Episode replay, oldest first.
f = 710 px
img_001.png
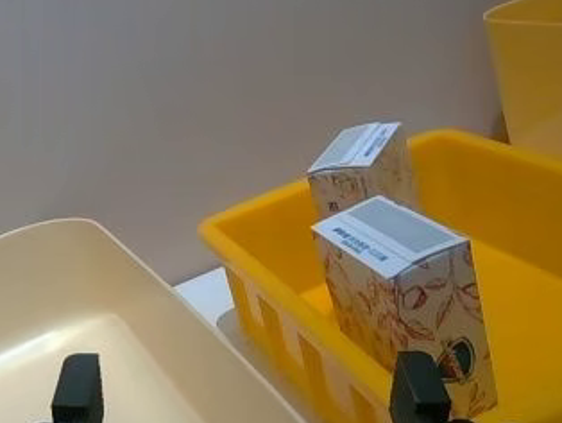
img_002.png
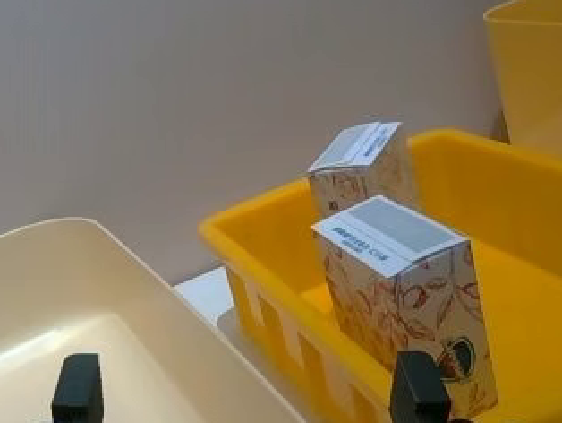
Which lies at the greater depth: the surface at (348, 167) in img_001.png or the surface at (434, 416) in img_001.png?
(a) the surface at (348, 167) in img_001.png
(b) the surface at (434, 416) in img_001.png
a
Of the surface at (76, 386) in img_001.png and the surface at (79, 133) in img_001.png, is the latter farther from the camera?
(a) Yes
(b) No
a
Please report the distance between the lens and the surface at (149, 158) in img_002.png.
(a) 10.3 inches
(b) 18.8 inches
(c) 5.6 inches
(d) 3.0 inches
b
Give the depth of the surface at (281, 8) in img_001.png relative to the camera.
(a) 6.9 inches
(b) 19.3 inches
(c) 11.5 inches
b
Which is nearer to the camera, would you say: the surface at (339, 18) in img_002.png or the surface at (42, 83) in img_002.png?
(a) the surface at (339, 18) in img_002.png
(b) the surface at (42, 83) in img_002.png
b
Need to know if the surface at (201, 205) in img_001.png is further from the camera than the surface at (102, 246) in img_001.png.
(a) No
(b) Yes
b
